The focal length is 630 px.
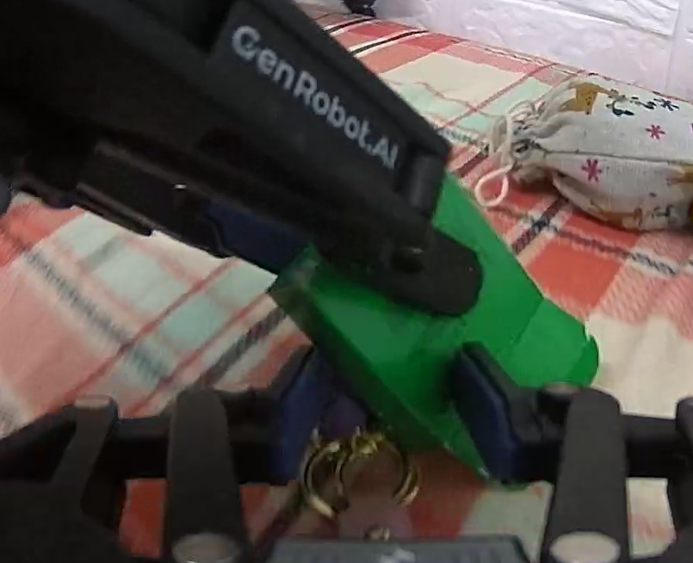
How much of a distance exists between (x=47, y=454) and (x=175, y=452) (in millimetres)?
19

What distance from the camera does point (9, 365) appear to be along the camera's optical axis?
0.661 ft

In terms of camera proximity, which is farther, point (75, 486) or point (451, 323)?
point (451, 323)

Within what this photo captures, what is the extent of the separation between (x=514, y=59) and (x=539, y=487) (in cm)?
37.0

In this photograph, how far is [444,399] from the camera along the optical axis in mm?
143

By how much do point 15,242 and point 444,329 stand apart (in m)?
0.20

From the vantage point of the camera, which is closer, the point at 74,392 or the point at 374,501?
the point at 374,501

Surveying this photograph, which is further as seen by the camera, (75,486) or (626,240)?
(626,240)

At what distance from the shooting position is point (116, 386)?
19.8 cm

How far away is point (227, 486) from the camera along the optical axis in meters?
0.07

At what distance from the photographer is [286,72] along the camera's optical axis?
0.245 ft

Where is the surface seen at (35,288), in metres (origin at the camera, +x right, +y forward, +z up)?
(-0.122, 0.233, -0.005)

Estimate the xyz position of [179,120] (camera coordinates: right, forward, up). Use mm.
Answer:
(-21, 75, 19)

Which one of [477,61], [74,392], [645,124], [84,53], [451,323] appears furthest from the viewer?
[477,61]

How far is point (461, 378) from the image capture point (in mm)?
133

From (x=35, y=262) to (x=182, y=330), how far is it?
80 millimetres

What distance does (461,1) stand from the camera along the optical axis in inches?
20.14

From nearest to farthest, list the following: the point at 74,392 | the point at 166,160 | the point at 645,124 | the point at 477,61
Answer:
the point at 166,160 < the point at 74,392 < the point at 645,124 < the point at 477,61

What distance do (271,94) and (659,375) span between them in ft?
0.56

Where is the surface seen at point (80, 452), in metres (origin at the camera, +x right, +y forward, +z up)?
(-0.034, 0.077, -0.023)

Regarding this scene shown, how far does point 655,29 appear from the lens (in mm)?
421

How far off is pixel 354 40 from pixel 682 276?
0.33m

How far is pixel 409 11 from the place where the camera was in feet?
1.80
